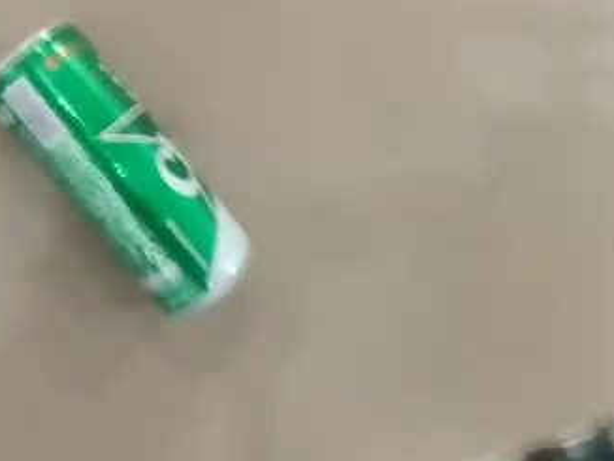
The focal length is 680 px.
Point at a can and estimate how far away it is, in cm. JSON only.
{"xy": [113, 194], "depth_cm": 27.6}
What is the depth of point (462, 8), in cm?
34.5
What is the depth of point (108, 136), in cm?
26.9
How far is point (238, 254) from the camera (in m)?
0.297
